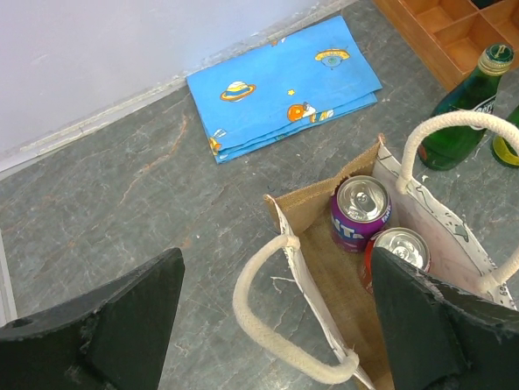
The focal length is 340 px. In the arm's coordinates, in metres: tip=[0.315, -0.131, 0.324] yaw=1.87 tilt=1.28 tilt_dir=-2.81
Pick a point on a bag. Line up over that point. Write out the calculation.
Bag: pixel (324, 271)
Going straight down, the gripper lands at: (308, 319)
Error right in the picture ≈ 0.024 m
Error up in the picture ≈ 0.060 m
Picture right, in the arm's axes = (cos(yaw), sin(yaw)) = (cos(1.87), sin(1.87)) = (-0.295, 0.956)
Picture up, in the arm's axes = (-sin(yaw), cos(yaw)) = (-0.956, -0.295)
Move = error right × picture right + error up × picture up = 0.024 × (-0.295, 0.956) + 0.060 × (-0.956, -0.295) = (-0.064, 0.005) m
Goal = tip + move = (0.315, -0.131) + (-0.064, 0.005) = (0.251, -0.126) m
Length of the move = √((-0.064)² + 0.005²) = 0.064 m
Lined up before the move (within 0.02 m)? 0.064 ≥ 0.02, so no
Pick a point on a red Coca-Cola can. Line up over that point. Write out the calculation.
Red Coca-Cola can: pixel (402, 241)
Going straight down, the gripper lands at: (308, 319)
Error right in the picture ≈ 0.100 m
Error up in the picture ≈ 0.060 m
Picture right, in the arm's axes = (cos(yaw), sin(yaw)) = (cos(1.87), sin(1.87)) = (-0.295, 0.956)
Picture up, in the arm's axes = (-sin(yaw), cos(yaw)) = (-0.956, -0.295)
Move = error right × picture right + error up × picture up = 0.100 × (-0.295, 0.956) + 0.060 × (-0.956, -0.295) = (-0.087, 0.078) m
Goal = tip + move = (0.315, -0.131) + (-0.087, 0.078) = (0.228, -0.053) m
Length of the move = √((-0.087)² + 0.078²) = 0.117 m
Lined up before the move (within 0.02 m)? 0.117 ≥ 0.02, so no
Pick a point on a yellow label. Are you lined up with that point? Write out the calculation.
Yellow label: pixel (501, 149)
Going straight down, the gripper lands at: (308, 319)
Error right in the picture ≈ 0.270 m
Error up in the picture ≈ 0.209 m
Picture right, in the arm's axes = (cos(yaw), sin(yaw)) = (cos(1.87), sin(1.87)) = (-0.295, 0.956)
Picture up, in the arm's axes = (-sin(yaw), cos(yaw)) = (-0.956, -0.295)
Move = error right × picture right + error up × picture up = 0.270 × (-0.295, 0.956) + 0.209 × (-0.956, -0.295) = (-0.279, 0.196) m
Goal = tip + move = (0.315, -0.131) + (-0.279, 0.196) = (0.036, 0.065) m
Length of the move = √((-0.279)² + 0.196²) = 0.341 m
Lined up (within 0.02 m)? 0.341 ≥ 0.02, so no
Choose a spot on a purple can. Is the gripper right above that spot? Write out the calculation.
Purple can: pixel (361, 203)
Going straight down, the gripper lands at: (308, 319)
Error right in the picture ≈ 0.065 m
Error up in the picture ≈ 0.103 m
Picture right, in the arm's axes = (cos(yaw), sin(yaw)) = (cos(1.87), sin(1.87)) = (-0.295, 0.956)
Picture up, in the arm's axes = (-sin(yaw), cos(yaw)) = (-0.956, -0.295)
Move = error right × picture right + error up × picture up = 0.065 × (-0.295, 0.956) + 0.103 × (-0.956, -0.295) = (-0.118, 0.032) m
Goal = tip + move = (0.315, -0.131) + (-0.118, 0.032) = (0.197, -0.099) m
Length of the move = √((-0.118)² + 0.032²) = 0.122 m
Lined up (within 0.02 m)? 0.122 ≥ 0.02, so no
